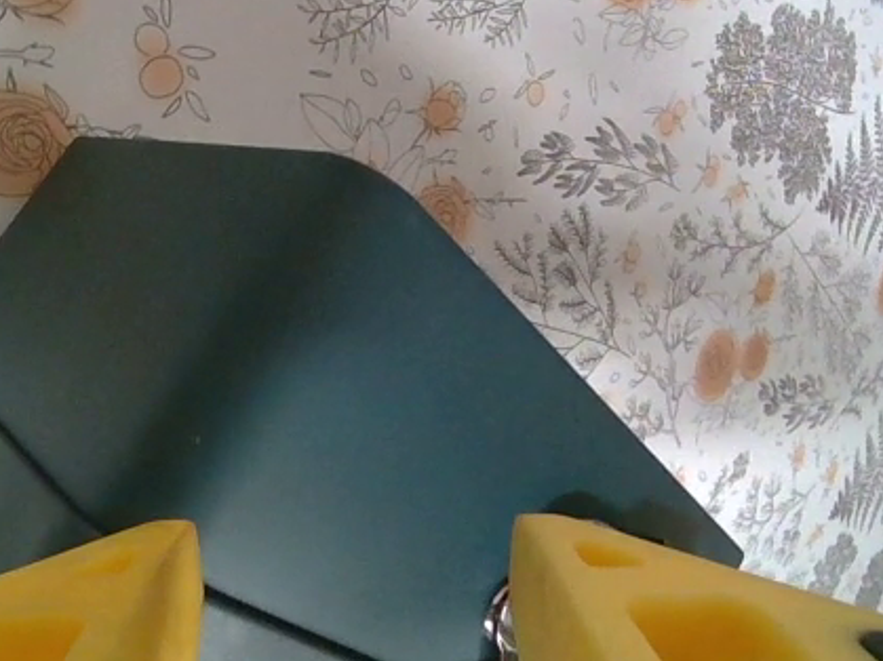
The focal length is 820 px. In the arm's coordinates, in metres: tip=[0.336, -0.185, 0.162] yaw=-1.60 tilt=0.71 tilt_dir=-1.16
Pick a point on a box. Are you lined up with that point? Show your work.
Box: at (293, 379)
Where the gripper would land if lowered straight down: (262, 490)
Error right in the picture ≈ 0.006 m
Error up in the picture ≈ 0.014 m
Picture right, in the arm's axes = (cos(yaw), sin(yaw)) = (cos(-1.60), sin(-1.60)) = (-0.029, -1.000)
Picture up, in the arm's axes = (-sin(yaw), cos(yaw)) = (1.000, -0.029)
Move = error right * picture right + error up * picture up = 0.006 * (-0.029, -1.000) + 0.014 * (1.000, -0.029) = (0.014, -0.006) m
Goal = tip + move = (0.336, -0.185) + (0.014, -0.006) = (0.350, -0.191) m
Length of the move = sqrt(0.014^2 + (-0.006)^2) = 0.015 m
Lined up (within 0.02 m)? 0.015 < 0.02, so yes
